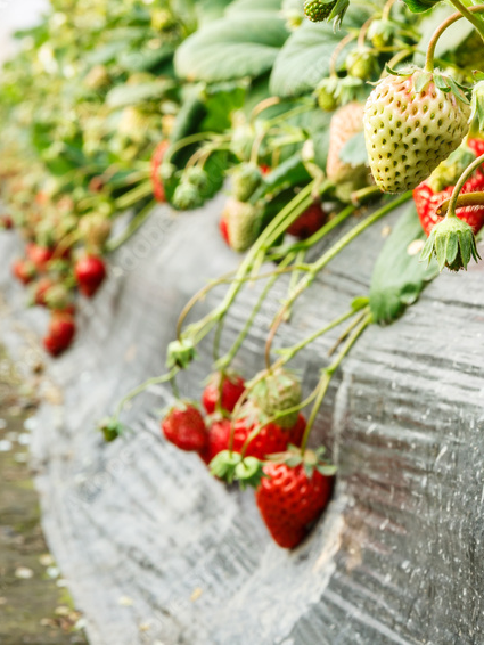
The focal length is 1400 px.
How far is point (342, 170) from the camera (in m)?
0.50
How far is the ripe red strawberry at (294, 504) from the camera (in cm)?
46.0
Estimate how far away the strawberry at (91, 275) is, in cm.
213.1
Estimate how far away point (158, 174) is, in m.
1.64
